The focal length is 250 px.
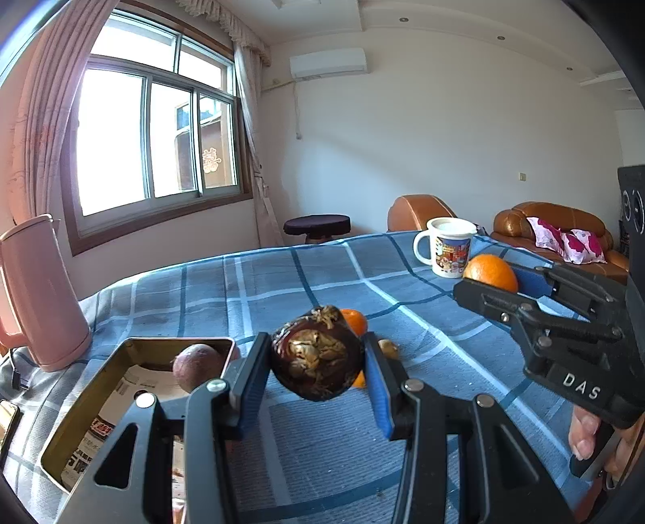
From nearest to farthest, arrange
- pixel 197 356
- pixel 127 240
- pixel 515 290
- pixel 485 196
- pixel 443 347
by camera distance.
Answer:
pixel 515 290, pixel 197 356, pixel 443 347, pixel 127 240, pixel 485 196

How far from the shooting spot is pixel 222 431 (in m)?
0.063

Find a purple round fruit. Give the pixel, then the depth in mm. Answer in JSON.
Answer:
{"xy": [198, 365], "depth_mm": 187}

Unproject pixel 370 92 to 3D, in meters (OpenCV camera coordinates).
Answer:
(0.553, -1.842, 1.926)

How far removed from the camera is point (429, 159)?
6.786 ft

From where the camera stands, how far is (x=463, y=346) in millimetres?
231

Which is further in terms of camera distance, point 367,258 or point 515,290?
point 367,258

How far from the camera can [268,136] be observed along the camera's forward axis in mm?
2308

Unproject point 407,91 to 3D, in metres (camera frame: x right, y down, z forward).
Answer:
(0.931, -1.853, 1.834)

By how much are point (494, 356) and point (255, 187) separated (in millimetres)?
2413

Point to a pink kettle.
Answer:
(36, 294)

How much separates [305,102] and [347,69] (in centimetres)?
57.2

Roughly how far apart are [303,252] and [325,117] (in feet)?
7.527

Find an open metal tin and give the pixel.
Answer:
(81, 415)

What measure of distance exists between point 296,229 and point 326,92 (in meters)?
1.513

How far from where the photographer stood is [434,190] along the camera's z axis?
217.9 cm

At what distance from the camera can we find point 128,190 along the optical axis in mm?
1041

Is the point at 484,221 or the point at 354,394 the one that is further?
the point at 484,221

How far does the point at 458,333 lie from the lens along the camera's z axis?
0.259 meters

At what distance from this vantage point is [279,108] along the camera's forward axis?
7.096ft
